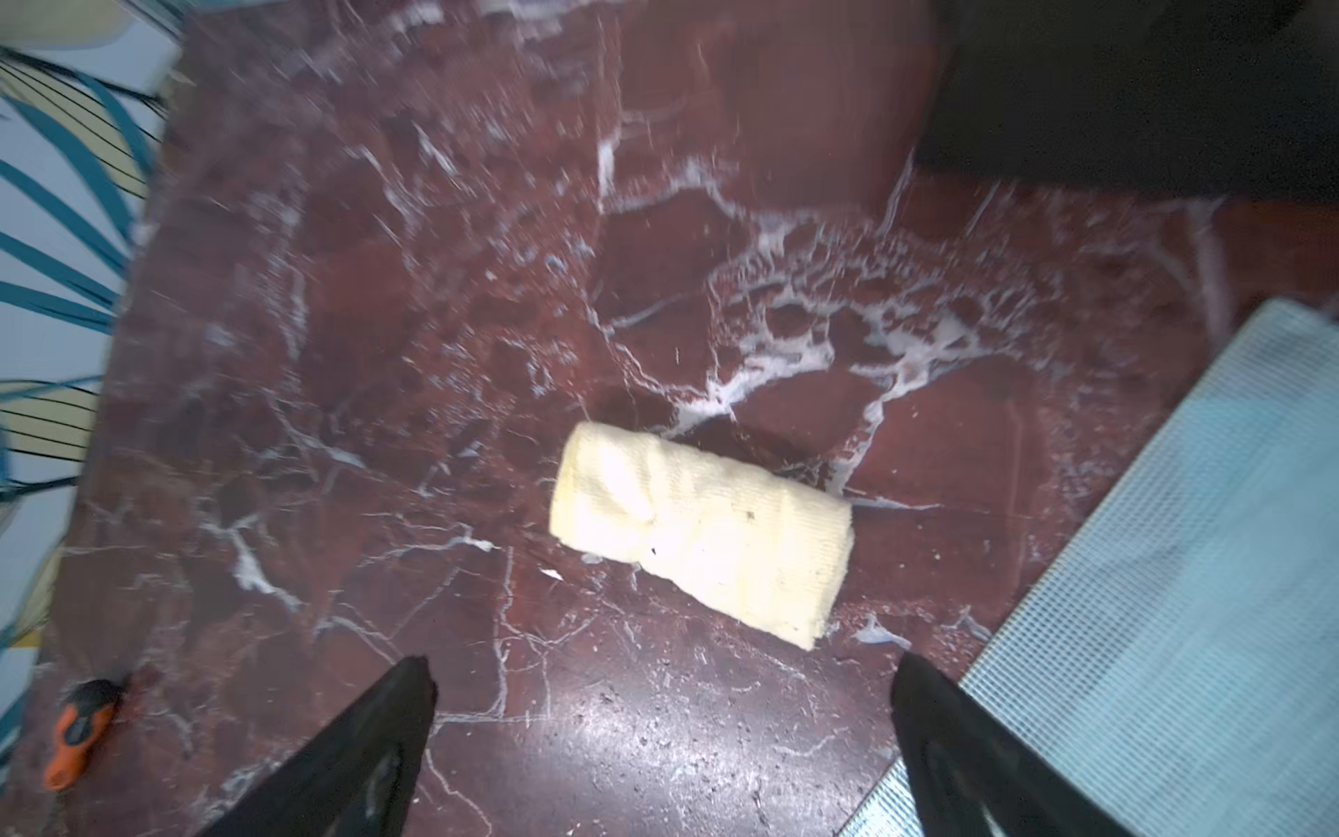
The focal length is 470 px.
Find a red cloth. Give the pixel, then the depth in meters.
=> No red cloth in view.
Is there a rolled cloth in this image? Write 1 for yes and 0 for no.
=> 1
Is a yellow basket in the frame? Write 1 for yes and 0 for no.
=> 0
